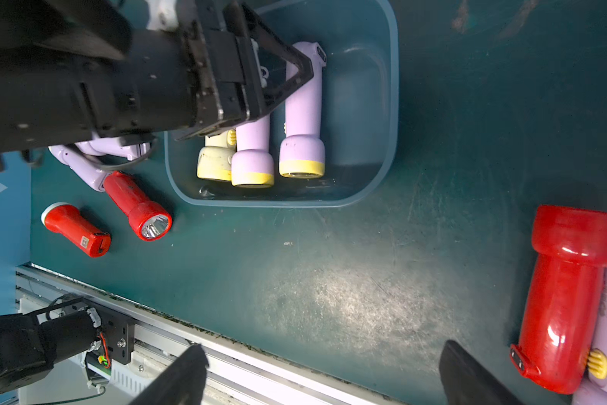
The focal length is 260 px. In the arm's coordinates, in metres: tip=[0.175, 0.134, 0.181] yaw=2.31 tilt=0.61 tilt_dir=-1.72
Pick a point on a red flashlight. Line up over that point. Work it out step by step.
Red flashlight: pixel (568, 296)
Where the gripper would land: (387, 272)
Gap right in the picture ≈ 0.125 m
Gap up in the picture ≈ 0.002 m
Picture right, in the arm's axes = (cos(yaw), sin(yaw)) = (cos(2.31), sin(2.31)) = (-0.674, 0.739)
Picture up, in the arm's axes = (-sin(yaw), cos(yaw)) = (-0.739, -0.674)
Move = gap right * picture right + gap up * picture up = 0.125 * (-0.674, 0.739) + 0.002 * (-0.739, -0.674) = (-0.086, 0.091) m
Goal = tip + move = (0.175, 0.134) + (-0.086, 0.091) = (0.089, 0.225) m
Distance to move = sqrt((-0.086)^2 + 0.091^2) = 0.125 m
Lined up to begin with (within 0.02 m)? 0.125 >= 0.02, so no
